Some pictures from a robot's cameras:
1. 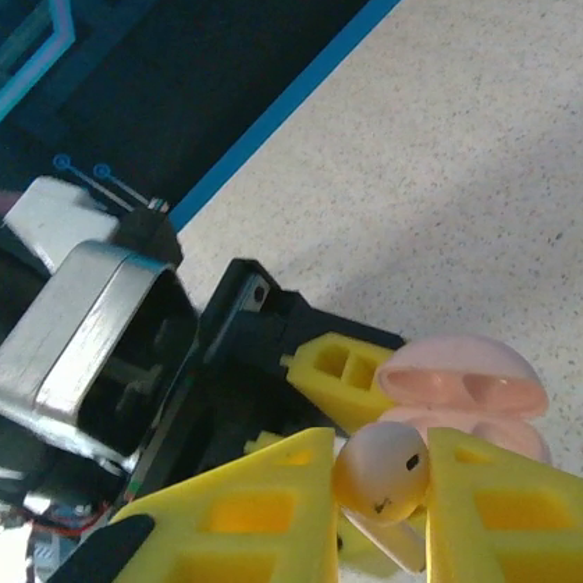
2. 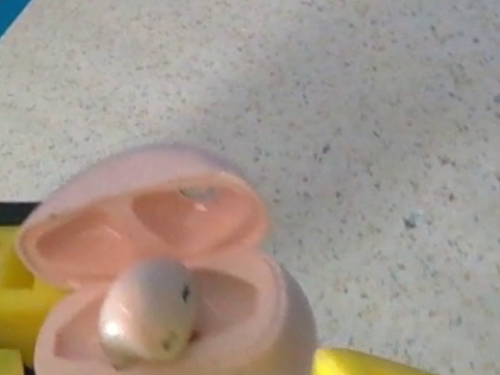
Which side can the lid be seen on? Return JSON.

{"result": "left"}

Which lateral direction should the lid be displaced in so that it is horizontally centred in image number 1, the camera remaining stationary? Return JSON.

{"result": "left"}

